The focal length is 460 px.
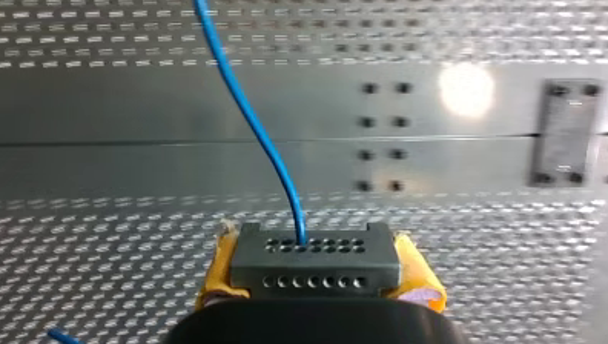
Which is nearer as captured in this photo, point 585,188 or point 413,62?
point 413,62

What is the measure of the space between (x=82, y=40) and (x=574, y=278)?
0.52 metres

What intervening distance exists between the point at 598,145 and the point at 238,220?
0.34 metres

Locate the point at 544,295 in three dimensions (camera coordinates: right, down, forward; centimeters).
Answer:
(24.5, 12.6, 46.7)

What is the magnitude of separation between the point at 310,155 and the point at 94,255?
0.23 m

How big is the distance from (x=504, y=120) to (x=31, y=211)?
17.49 inches

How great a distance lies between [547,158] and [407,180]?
0.426 feet

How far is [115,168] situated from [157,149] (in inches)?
1.66

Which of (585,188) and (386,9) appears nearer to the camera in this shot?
(386,9)

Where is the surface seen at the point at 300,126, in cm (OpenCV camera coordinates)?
(-0.3, -4.1, 42.2)

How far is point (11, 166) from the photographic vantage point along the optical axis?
0.42 m

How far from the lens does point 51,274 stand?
0.45 meters

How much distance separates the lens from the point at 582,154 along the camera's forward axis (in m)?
0.43

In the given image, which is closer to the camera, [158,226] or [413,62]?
[413,62]

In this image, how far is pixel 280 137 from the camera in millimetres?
423

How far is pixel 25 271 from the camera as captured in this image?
44.5 cm

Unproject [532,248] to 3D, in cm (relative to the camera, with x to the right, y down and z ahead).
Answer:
(22.5, 7.5, 45.5)

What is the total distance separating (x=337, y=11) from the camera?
40.0 cm

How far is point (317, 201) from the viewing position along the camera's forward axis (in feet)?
1.44

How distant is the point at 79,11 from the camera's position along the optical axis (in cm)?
39.6

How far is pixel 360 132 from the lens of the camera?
0.42 m
